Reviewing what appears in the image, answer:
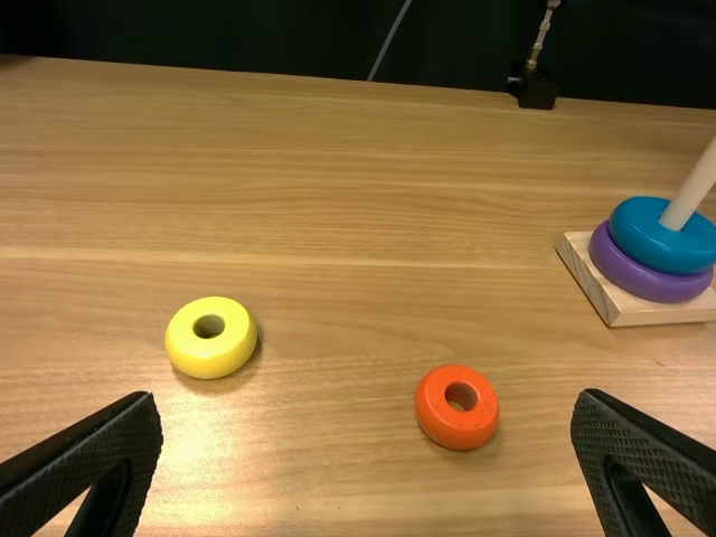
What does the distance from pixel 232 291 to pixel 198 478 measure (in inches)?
4.61

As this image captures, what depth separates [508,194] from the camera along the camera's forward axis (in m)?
0.403

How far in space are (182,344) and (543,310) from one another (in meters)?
0.228

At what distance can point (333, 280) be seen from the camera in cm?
29.9

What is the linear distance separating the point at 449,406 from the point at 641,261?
0.164 m

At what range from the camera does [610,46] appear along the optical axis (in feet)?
2.180

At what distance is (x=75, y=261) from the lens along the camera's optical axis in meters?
0.288

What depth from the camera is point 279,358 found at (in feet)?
0.814

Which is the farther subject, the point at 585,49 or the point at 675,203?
the point at 585,49

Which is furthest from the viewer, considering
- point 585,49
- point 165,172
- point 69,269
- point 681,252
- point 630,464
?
point 585,49

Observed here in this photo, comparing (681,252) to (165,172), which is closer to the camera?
(681,252)

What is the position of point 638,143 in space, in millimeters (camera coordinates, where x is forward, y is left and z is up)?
(517, -330, 147)

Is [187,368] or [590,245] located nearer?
[187,368]

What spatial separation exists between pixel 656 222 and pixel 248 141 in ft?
1.139

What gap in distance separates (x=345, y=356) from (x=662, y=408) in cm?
18.5

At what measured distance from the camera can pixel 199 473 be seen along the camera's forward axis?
19.8 centimetres

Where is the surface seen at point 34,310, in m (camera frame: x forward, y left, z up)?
(0.255, 0.193, -0.026)

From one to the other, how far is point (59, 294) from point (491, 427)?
261 mm

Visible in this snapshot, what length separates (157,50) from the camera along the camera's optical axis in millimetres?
546

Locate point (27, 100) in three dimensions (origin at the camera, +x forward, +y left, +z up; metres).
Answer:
(0.442, 0.341, 0.170)

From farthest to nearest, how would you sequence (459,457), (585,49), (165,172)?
1. (585,49)
2. (165,172)
3. (459,457)

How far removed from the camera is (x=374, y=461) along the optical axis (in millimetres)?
210

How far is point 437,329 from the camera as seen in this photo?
27.6 centimetres
